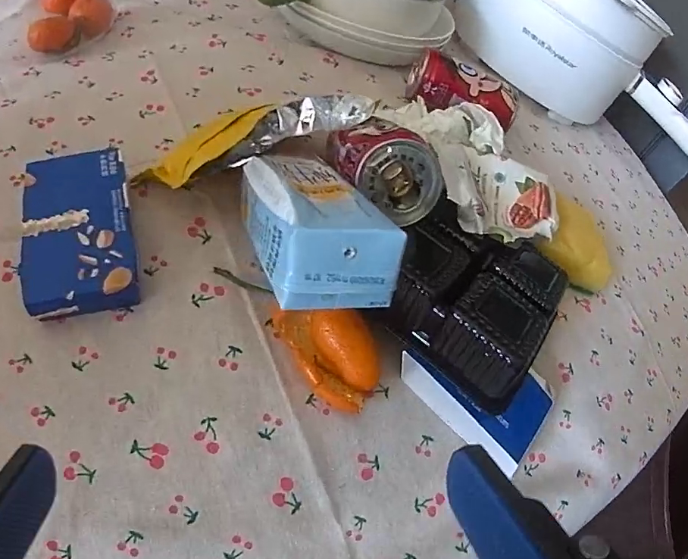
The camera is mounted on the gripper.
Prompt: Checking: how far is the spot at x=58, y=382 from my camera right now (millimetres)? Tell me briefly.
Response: Approximately 187 millimeters.

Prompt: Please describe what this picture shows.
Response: The picture shows a table covered with a cherry-print cloth, on which empty cans, cartons, wrappers, a black plastic tray and orange peel lie in a pile, with a blue box to the left and white dishes and a white appliance behind.

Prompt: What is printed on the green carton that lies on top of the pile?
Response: The carton on top of the pile is light blue, not green.

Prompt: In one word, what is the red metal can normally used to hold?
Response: Beverages

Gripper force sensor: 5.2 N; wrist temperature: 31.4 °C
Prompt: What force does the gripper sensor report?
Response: 5.2 N

